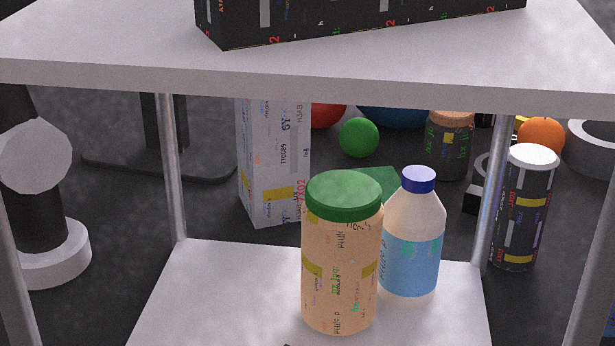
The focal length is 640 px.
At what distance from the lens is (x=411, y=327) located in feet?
1.976

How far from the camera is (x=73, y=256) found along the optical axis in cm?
66.1

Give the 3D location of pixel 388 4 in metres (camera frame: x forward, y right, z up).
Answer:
(0.344, 0.043, 0.090)

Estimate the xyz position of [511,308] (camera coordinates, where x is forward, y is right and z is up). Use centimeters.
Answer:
(64.5, 20.4, -13.6)

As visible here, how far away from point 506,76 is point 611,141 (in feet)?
2.370

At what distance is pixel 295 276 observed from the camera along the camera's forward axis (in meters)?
0.663

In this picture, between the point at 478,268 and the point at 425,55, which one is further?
the point at 478,268

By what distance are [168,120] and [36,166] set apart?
5.08 inches

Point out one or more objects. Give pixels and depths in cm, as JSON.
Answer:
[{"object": "box", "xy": [272, 158], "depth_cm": 71.4}, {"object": "jar", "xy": [448, 144], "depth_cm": 81.7}, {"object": "ball", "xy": [359, 137], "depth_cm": 87.1}, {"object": "bottle", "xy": [412, 241], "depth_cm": 58.2}]

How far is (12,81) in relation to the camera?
12.25 inches

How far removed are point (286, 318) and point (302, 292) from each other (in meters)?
0.038

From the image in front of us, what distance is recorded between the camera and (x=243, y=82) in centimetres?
29.6

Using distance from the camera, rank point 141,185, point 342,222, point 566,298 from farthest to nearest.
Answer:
point 141,185 > point 566,298 > point 342,222

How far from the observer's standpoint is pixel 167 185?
67.5 centimetres

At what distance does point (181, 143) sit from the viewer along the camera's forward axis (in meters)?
0.884

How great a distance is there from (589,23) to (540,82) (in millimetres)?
102

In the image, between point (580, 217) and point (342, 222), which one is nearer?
point (342, 222)

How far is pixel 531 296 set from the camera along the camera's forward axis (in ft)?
2.169
